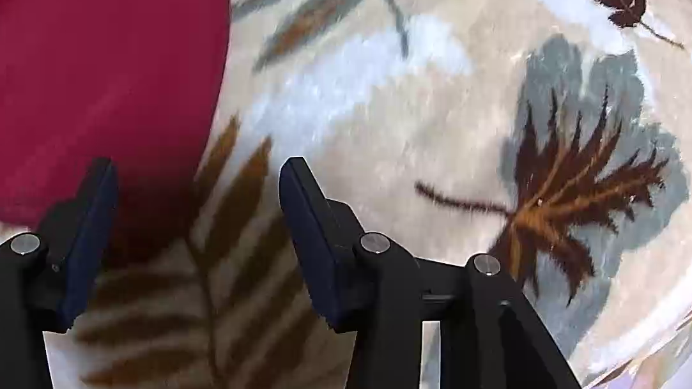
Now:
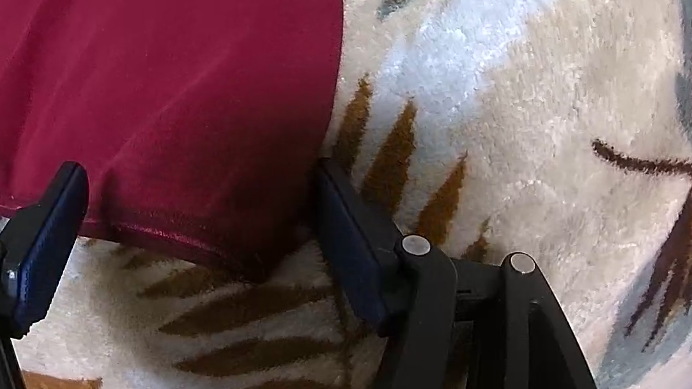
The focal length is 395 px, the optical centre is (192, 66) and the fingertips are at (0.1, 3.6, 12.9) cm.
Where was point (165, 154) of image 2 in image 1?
[67, 165]
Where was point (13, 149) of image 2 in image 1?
out of view
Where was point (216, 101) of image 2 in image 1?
[113, 125]
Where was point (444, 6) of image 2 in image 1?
[308, 68]
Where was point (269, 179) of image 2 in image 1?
[153, 187]
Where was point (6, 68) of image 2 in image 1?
out of view
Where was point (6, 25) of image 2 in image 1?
out of view
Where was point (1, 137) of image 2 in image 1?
out of view
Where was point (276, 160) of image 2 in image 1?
[159, 173]
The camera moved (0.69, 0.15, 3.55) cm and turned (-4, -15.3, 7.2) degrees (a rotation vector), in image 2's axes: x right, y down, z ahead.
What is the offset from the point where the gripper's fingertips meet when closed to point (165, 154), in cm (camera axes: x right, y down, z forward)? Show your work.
Match in image 1: (67, 165)
Lens distortion: too large to triangulate
Estimated depth ≈ 13.5 cm
Right of the camera = (x - centre x) × depth / focal length = (165 - 192) × 13.5 / 395 = -0.9 cm
Down from the camera = (y - centre y) × depth / focal length = (154 - 66) × 13.5 / 395 = 3.0 cm
From the fingertips = (right, down, depth) - fingertips = (-0.9, 3.0, 13.5) - (0.1, 3.6, 12.9) = (-1.0, -0.6, 0.6) cm
Between the fingers? maybe
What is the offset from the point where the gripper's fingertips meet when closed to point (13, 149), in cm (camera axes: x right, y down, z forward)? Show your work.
Match in image 1: out of view, so can't triangulate
Estimated depth ≈ 20.6 cm
Right of the camera ≈ -10.2 cm
Down from the camera ≈ 4.7 cm
From the fingertips = (right, down, depth) - fingertips = (-10.2, 4.7, 20.6) - (0.1, 3.6, 12.9) = (-10.3, 1.1, 7.7) cm
Between the fingers? no
